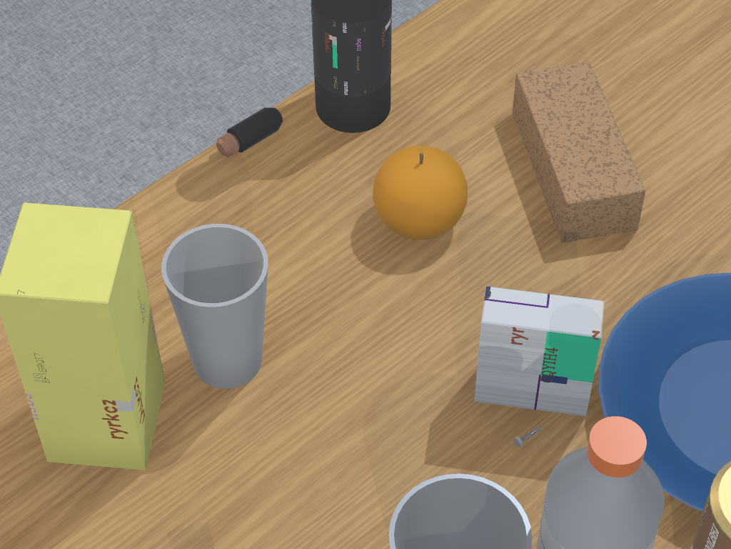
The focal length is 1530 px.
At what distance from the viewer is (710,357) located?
41.89 inches

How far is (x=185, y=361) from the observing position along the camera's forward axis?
3.508ft

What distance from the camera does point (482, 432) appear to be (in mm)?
1031

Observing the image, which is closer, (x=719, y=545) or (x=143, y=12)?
(x=719, y=545)

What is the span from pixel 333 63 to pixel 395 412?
27.8cm

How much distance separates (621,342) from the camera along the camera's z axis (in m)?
1.051

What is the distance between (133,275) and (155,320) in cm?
16.4

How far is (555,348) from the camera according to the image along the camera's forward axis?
38.73 inches

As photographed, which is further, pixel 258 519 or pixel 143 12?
pixel 143 12

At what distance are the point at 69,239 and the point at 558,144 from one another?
0.401 meters

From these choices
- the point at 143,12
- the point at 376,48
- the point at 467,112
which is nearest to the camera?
the point at 376,48

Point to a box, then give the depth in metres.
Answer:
[83, 334], 0.897 metres

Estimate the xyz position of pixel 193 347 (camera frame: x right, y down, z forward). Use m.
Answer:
(-0.115, 0.049, 1.021)

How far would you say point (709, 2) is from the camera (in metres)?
1.296

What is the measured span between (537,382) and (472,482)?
14.1 centimetres

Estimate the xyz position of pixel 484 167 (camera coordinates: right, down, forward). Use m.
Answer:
(0.092, -0.082, 1.181)

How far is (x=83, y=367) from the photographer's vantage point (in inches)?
36.40

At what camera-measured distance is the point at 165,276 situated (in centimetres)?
98.0
